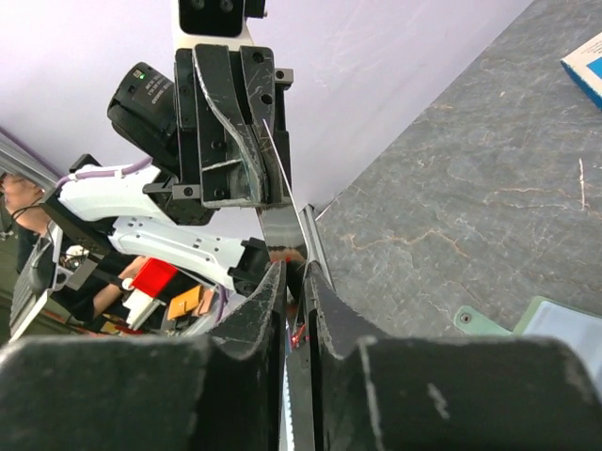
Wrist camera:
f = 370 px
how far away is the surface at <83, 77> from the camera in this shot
Estimated at 65.3 cm.
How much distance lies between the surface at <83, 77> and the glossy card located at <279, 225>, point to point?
I'd say 66.9 cm.
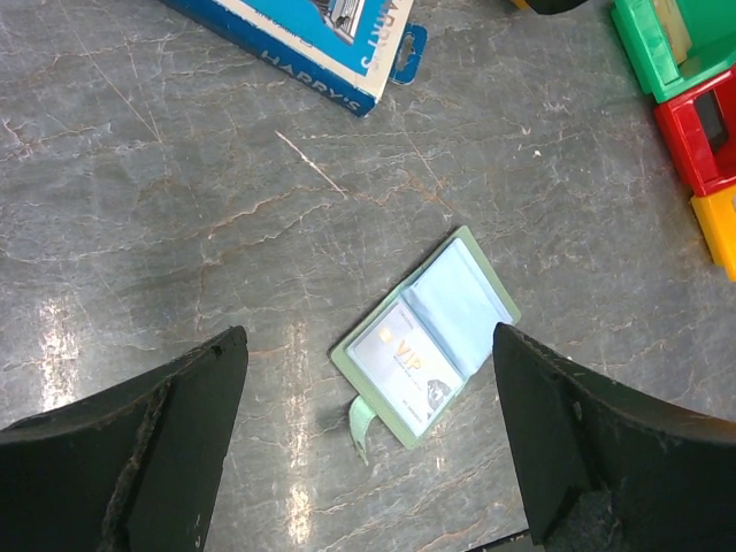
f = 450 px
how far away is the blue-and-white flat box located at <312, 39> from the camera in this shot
Estimated at 29.6 cm.
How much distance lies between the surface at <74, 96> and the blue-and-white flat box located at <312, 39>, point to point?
I'd say 14.8 cm.
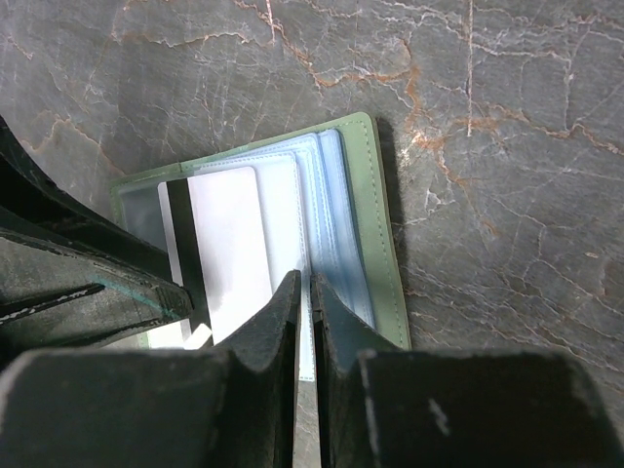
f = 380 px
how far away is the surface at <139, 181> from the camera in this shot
Estimated at 20.5 cm.
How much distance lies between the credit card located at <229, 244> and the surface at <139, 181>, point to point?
I'd say 7.6 cm.
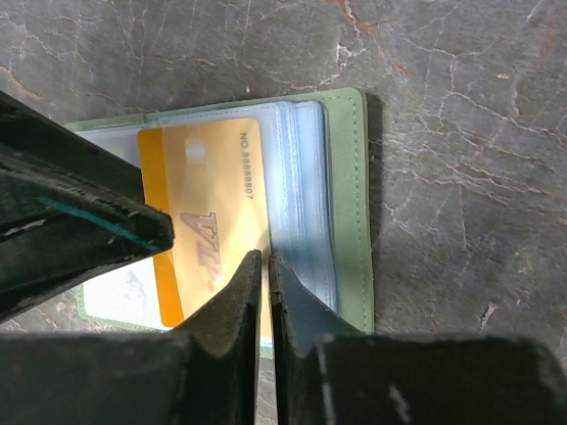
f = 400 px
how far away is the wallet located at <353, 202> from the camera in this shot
Estimated at 13.8 cm.
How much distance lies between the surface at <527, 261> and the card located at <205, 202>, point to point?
I'd say 11.0 cm.
